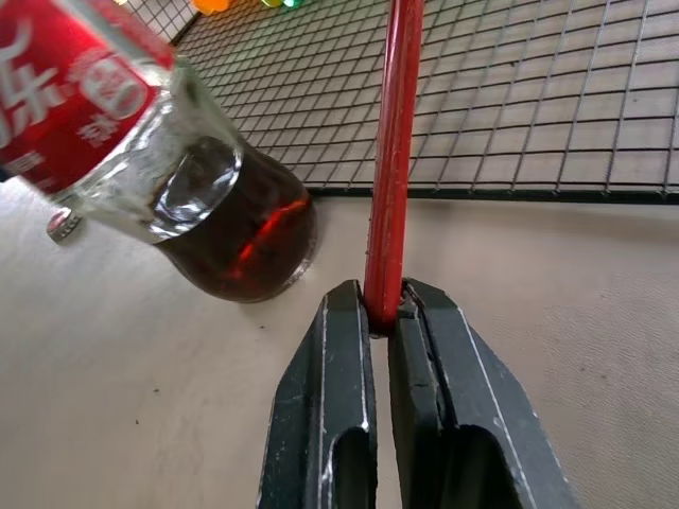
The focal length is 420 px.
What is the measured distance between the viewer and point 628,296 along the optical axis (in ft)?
0.346

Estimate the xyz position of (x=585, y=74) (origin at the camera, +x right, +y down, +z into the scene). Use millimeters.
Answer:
(88, -62, 144)

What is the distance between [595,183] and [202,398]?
0.153m

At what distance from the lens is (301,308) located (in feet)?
0.523

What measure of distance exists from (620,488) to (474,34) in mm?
179

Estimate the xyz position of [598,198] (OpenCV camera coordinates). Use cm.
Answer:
(7.7, -1.6, 12.0)

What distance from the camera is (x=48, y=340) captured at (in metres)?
0.236

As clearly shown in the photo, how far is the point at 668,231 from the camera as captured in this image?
0.108 meters

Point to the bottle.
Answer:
(202, 202)

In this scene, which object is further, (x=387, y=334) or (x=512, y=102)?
(x=512, y=102)

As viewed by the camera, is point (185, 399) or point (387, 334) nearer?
point (387, 334)

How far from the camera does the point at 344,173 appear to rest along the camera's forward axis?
0.182 metres

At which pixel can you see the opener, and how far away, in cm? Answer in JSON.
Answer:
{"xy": [393, 159], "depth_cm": 8.3}

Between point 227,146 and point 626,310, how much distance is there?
125 millimetres

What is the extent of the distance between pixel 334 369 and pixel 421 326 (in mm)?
20

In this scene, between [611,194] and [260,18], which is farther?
[260,18]

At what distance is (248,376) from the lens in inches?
6.03

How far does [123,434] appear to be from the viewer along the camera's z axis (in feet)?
0.547

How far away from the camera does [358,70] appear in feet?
0.718
